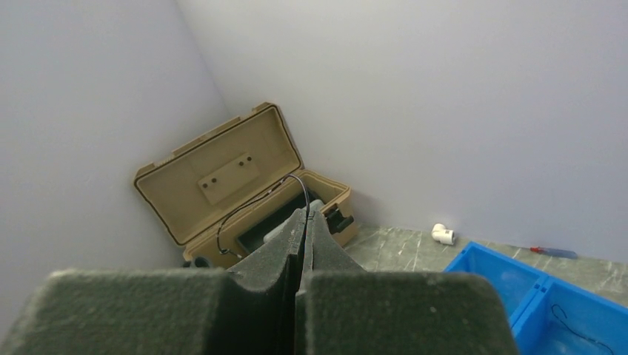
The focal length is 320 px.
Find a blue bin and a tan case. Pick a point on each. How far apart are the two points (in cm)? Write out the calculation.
Blue bin: pixel (515, 279), depth ≈ 62.7 cm
Tan case: pixel (225, 168), depth ≈ 92.3 cm
Gap in the image plane ≈ 69.5 cm
Depth gap = 92.3 - 62.7 = 29.6 cm
Total distance = √(gap in the image plane² + depth gap²) = √(69.5² + 29.6²) = 75.5 cm
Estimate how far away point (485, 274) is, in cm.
68.8
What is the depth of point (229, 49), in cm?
92.0
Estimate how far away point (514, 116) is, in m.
0.621
